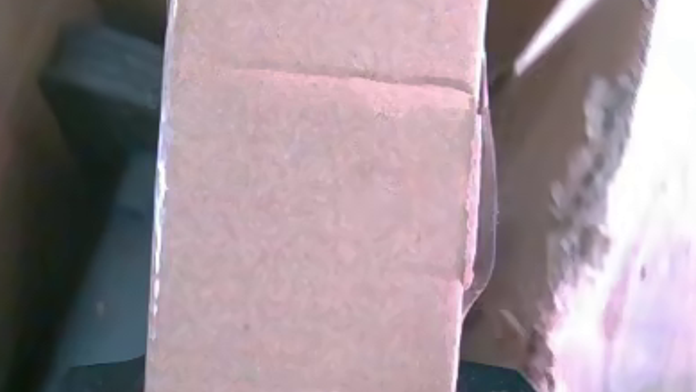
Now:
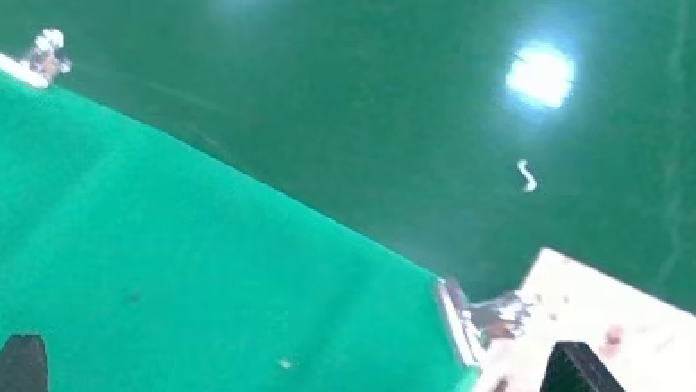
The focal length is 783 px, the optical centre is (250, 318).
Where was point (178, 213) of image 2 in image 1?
out of view
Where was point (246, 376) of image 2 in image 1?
out of view
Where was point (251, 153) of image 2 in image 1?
out of view
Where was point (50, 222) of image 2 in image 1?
out of view
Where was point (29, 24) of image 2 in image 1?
out of view
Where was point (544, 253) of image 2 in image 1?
out of view
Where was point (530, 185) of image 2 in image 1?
out of view
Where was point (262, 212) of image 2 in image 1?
out of view
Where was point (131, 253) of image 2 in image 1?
out of view
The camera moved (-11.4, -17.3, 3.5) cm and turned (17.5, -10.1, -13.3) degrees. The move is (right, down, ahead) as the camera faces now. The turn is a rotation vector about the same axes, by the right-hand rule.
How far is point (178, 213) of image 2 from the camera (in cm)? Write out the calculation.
Match in image 1: out of view, so can't triangulate
Depth by eye ~ 63.9 cm
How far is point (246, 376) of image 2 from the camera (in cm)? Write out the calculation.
Match in image 1: out of view, so can't triangulate
Depth by eye ~ 57.6 cm
